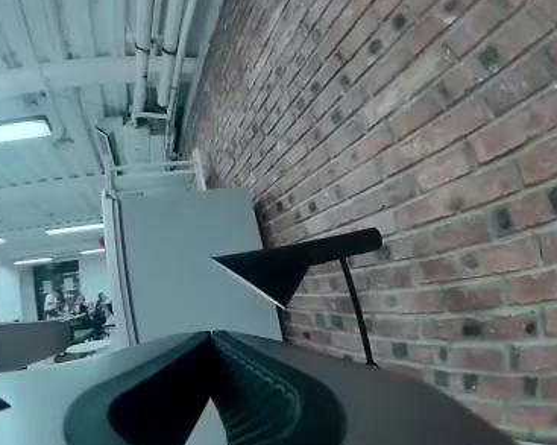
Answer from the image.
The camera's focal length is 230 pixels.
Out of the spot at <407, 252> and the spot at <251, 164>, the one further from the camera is the spot at <251, 164>.
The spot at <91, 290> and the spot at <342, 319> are 470 cm apart.
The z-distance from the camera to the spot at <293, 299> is 83 cm.
